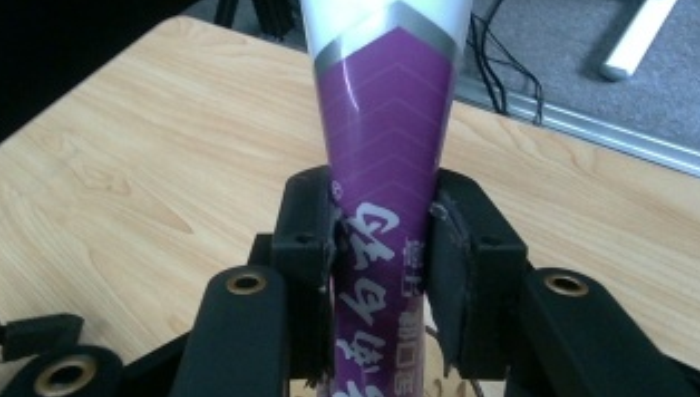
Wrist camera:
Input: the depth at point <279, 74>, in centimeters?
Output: Around 42.8 centimeters.
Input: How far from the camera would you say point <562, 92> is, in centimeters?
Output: 117.7 centimeters, roughly.
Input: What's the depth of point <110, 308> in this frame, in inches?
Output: 12.0 inches from the camera.
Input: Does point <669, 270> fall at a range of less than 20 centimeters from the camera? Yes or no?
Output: no
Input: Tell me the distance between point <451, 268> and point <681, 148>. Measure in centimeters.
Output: ~115.7 centimeters
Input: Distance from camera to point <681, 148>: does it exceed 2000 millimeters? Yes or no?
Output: no
